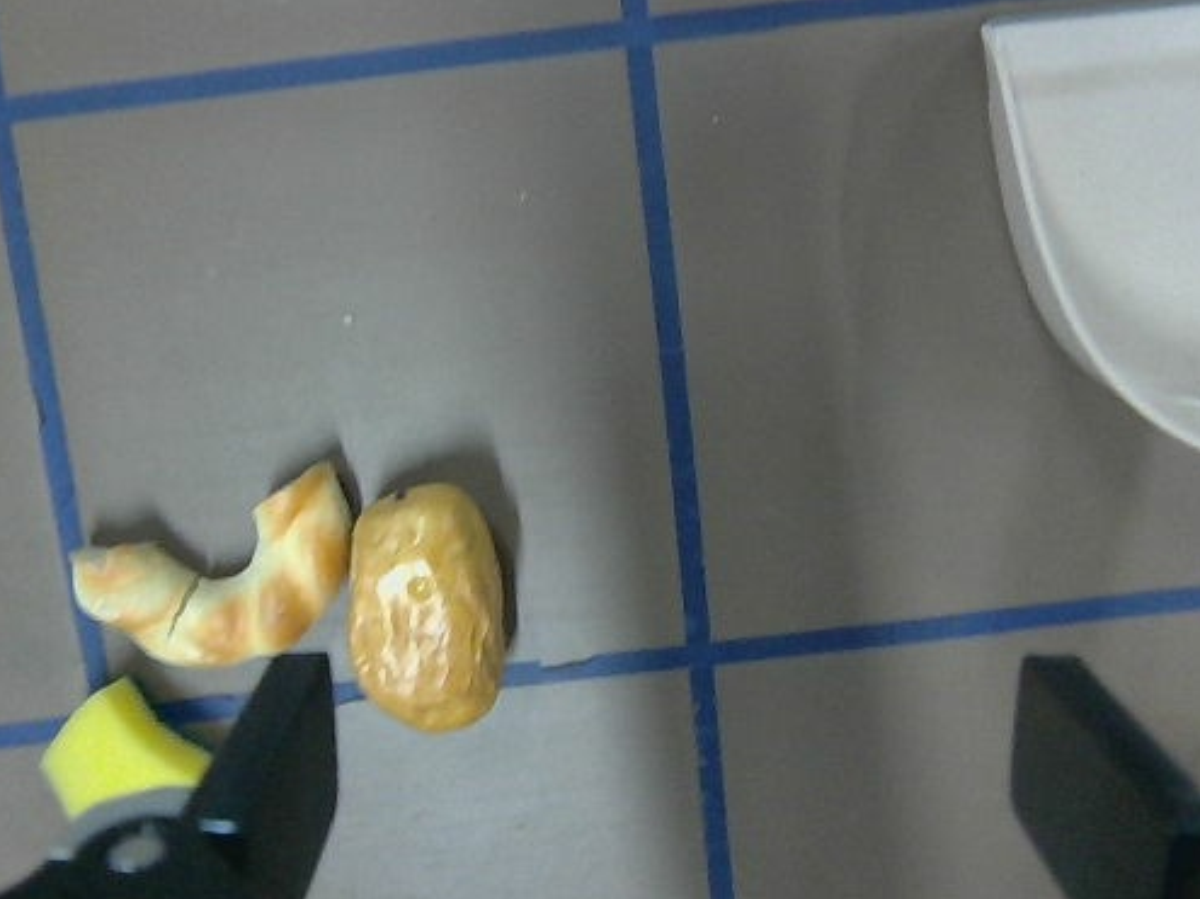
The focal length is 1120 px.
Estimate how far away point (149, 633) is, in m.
0.404
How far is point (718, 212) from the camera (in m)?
0.416
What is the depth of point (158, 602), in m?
0.402
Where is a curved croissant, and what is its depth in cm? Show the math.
Location: (192, 619)
Edge pixels: (114, 624), (347, 540)
Size in pixels = √((347 − 114)² + (624 − 540)²) = 248 px
True size ≈ 8.8 cm
Depth = focal length × true size / size in pixels = 1120 × 8.8 / 248 = 39.7 cm
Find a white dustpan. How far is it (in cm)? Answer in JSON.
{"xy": [1172, 134], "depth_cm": 41.5}
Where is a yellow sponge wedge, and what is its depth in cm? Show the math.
Location: (112, 752)
Edge pixels: (70, 818), (159, 723)
Size in pixels = √((159 − 70)² + (818 − 723)²) = 130 px
True size ≈ 4.8 cm
Depth = focal length × true size / size in pixels = 1120 × 4.8 / 130 = 41.4 cm
